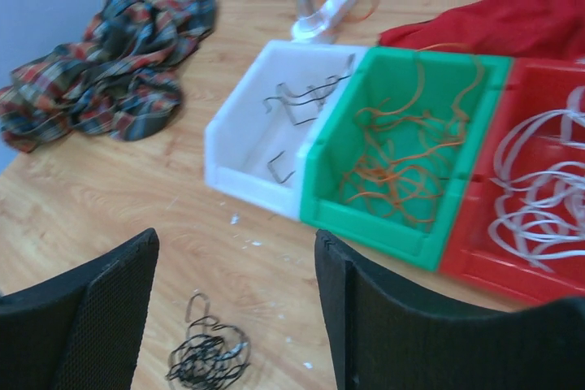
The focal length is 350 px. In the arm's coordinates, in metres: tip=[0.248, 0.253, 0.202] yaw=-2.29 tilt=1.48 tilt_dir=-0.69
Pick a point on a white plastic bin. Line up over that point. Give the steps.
White plastic bin: pixel (250, 133)
Where the gripper would land: (319, 337)
Gap right in the image ≈ -0.051 m
Gap up in the image ≈ 0.227 m
Image right, in the arm's axes = (cos(yaw), sin(yaw)) = (cos(-2.29), sin(-2.29)) = (-0.659, -0.752)
Image up, in the arm's axes = (-sin(yaw), cos(yaw)) = (0.752, -0.659)
Move = gap right * image right + gap up * image up = -0.051 * (-0.659, -0.752) + 0.227 * (0.752, -0.659) = (0.204, -0.111) m
New position = tip + move = (0.248, 0.253) + (0.204, -0.111) = (0.452, 0.142) m
Length of the move = sqrt(0.204^2 + (-0.111)^2) = 0.232 m
Lined up to begin with (within 0.02 m)? 0.232 >= 0.02, so no
